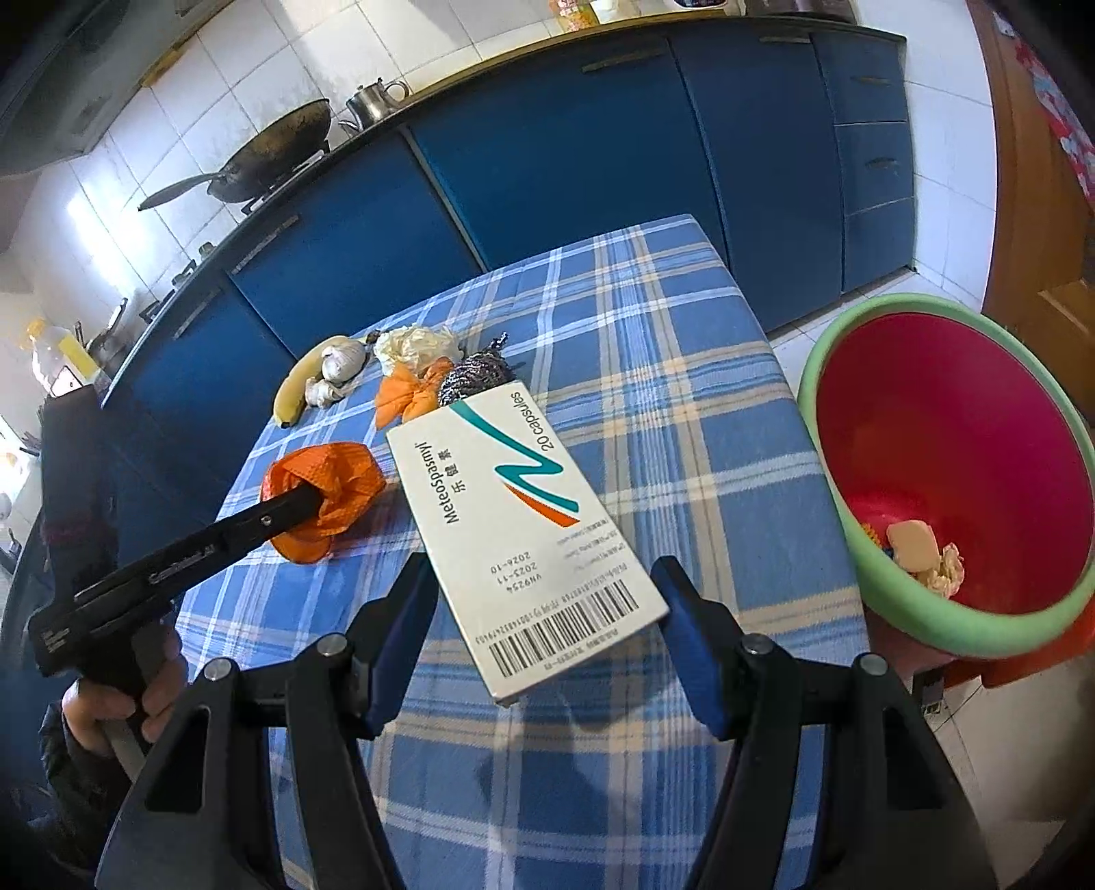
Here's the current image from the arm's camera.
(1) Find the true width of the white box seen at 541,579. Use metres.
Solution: 0.047 metres
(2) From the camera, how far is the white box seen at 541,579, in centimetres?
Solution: 9.9 centimetres
